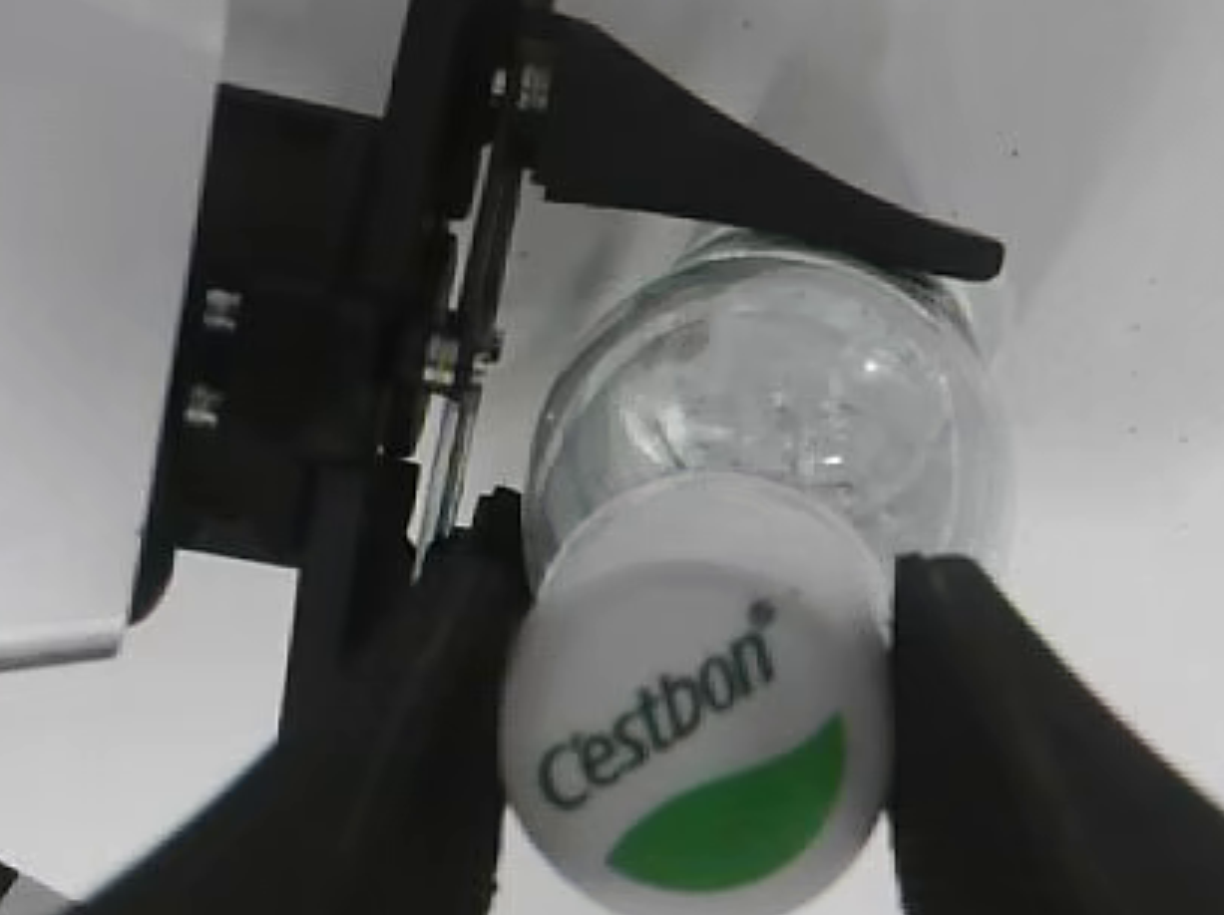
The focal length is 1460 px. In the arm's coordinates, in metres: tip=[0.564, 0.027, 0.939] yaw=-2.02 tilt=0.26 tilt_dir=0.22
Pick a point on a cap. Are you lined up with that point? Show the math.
Cap: at (695, 737)
Spot straight below the gripper: (702, 670)
Gap right in the picture: about 0.000 m
Gap up in the picture: about -0.002 m
Picture right, in the arm's axes = (cos(yaw), sin(yaw)) = (cos(-2.02), sin(-2.02)) = (-0.434, -0.901)
Picture up, in the arm's axes = (-sin(yaw), cos(yaw)) = (0.901, -0.434)
Move = gap right * picture right + gap up * picture up = 0.000 * (-0.434, -0.901) + (-0.002) * (0.901, -0.434) = (-0.002, 0.001) m
New position = tip + move = (0.564, 0.027) + (-0.002, 0.001) = (0.562, 0.028) m
Distance to move = sqrt((-0.002)^2 + 0.001^2) = 0.002 m
Lined up (within 0.02 m)? 0.002 < 0.02, so yes
